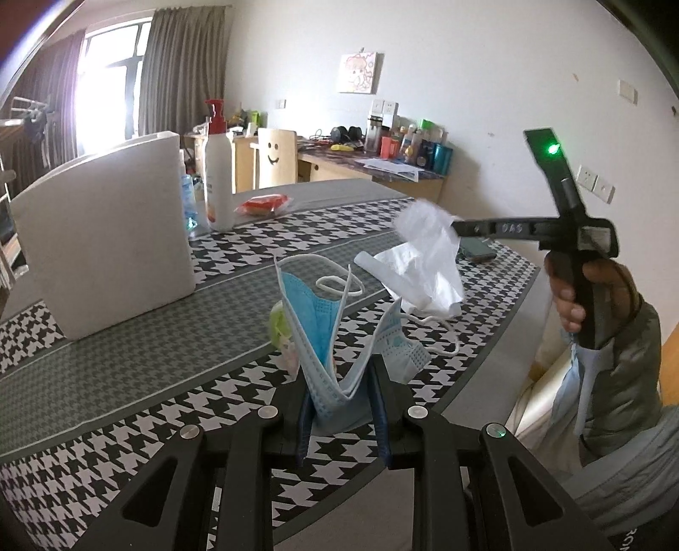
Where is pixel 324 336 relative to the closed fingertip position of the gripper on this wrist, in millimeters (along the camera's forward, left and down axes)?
(-14, 8, -16)

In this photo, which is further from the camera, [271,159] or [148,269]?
[271,159]

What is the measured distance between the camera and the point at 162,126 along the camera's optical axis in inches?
86.36

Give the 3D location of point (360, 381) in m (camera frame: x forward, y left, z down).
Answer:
(0.104, -0.008, 0.036)

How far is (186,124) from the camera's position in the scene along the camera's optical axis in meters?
2.41

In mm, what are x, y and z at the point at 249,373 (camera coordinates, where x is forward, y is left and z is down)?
(184, 70, 59)

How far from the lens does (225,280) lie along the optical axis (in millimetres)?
266

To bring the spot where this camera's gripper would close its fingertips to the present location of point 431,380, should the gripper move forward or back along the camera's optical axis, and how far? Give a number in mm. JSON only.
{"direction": "forward", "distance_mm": 69}

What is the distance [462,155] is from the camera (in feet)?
3.34

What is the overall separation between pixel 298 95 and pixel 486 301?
6.940 feet

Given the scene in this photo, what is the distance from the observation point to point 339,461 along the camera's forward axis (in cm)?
14.1

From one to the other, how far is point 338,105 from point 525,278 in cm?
163.1

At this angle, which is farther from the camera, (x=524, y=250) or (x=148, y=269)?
(x=524, y=250)

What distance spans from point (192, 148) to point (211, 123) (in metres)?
2.92

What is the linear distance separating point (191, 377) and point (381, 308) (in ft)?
0.62

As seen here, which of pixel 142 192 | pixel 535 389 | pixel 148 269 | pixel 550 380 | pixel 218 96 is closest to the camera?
pixel 142 192

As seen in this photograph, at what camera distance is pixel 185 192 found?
12.19 inches

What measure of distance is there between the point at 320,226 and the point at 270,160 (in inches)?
38.01

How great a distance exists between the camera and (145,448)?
0.380 ft

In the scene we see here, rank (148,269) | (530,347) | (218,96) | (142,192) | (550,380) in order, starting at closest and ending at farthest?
(142,192) → (148,269) → (530,347) → (550,380) → (218,96)

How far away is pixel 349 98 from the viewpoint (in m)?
1.31

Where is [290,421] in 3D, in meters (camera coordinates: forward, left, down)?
(0.076, 0.017, 0.041)

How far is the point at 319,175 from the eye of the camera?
976 millimetres

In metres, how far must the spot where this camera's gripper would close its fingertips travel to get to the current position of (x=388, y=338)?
0.03

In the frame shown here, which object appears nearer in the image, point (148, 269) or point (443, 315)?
point (148, 269)

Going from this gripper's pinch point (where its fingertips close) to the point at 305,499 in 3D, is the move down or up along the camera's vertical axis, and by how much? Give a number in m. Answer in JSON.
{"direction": "down", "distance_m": 0.086}

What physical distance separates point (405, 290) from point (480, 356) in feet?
0.34
